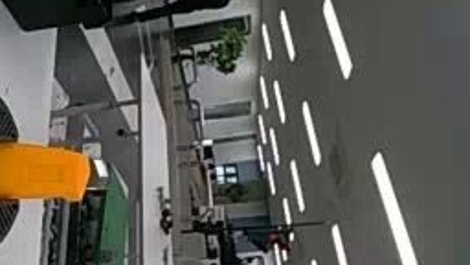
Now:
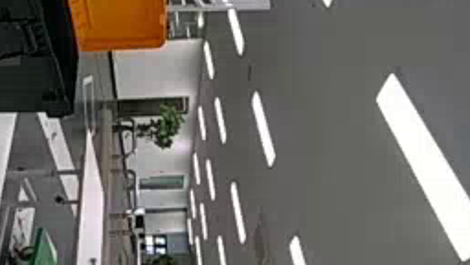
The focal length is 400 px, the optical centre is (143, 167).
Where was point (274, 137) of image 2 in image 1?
[350, 45]
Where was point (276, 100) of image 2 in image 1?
[352, 1]
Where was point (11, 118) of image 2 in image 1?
[49, 37]
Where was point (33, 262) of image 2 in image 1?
[105, 196]
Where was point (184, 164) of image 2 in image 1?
[250, 89]
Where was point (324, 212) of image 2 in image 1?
[411, 123]
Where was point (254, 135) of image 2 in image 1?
[326, 47]
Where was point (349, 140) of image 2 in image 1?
[444, 36]
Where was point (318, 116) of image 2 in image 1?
[404, 14]
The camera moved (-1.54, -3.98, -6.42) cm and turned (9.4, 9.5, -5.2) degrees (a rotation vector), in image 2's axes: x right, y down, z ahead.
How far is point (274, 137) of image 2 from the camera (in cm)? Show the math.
Match in image 1: (350, 45)
Lens distortion: small
Without the rotation = (350, 45) rotated by (-9.4, -9.5, 5.2) degrees = (273, 134)
Parallax in y = 134 - 137 = -3 px, too small to triangulate
Depth: about 549.6 cm
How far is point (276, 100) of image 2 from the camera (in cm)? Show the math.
Match in image 1: (352, 1)
Lens distortion: small
Without the rotation = (352, 1) rotated by (-9.4, -9.5, 5.2) degrees = (276, 96)
Parallax in y = 96 - 100 = -4 px, too small to triangulate
Depth: about 538.1 cm
